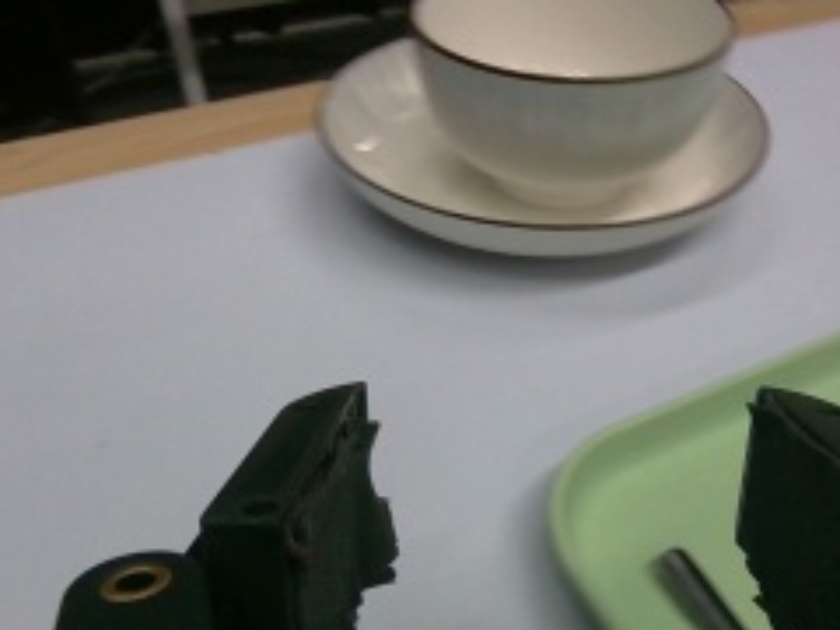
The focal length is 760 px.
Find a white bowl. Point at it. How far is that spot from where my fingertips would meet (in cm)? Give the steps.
Where the fingertips would meet: pixel (555, 471), depth ≈ 11.4 cm
White bowl: pixel (568, 82), depth ≈ 23.4 cm
Forward = object depth - fingertip depth = 23.4 - 11.4 = 12.0 cm
Right of the fingertips ≈ 1.5 cm
Down from the fingertips ≈ -11.2 cm
Straight-line distance = sqrt(forward^2 + right^2 + down^2) = sqrt(12.0^2 + 1.5^2 + (-11.2)^2) = 16.5 cm
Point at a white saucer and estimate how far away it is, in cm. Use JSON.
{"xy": [390, 120], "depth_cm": 33.5}
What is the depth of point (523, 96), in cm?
24.0
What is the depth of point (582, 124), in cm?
24.6
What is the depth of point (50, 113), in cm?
149.0
